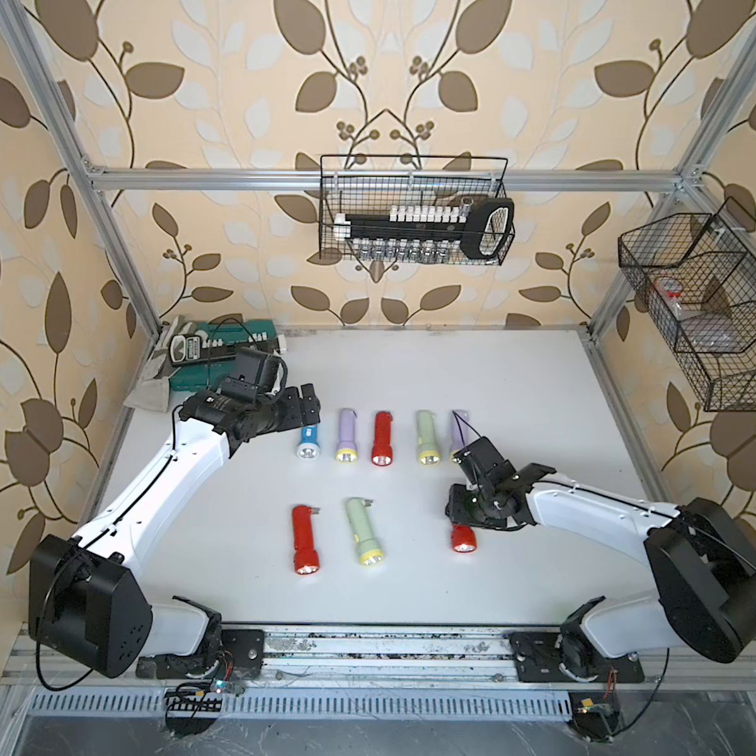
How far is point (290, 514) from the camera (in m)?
0.898
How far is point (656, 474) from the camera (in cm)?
101.3
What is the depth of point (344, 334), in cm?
123.3
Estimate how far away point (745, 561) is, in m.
0.454
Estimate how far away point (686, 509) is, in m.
0.479
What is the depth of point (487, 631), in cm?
78.5
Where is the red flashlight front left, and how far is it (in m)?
(307, 559), 0.834 m
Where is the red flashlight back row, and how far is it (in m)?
(382, 455), 0.964 m
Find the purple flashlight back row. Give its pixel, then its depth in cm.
(346, 453), 96.4 cm
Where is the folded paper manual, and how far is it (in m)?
(152, 394), 1.093 m
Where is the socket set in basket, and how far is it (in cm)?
(482, 228), 84.8 cm
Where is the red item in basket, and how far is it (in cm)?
(671, 290), 81.6 cm
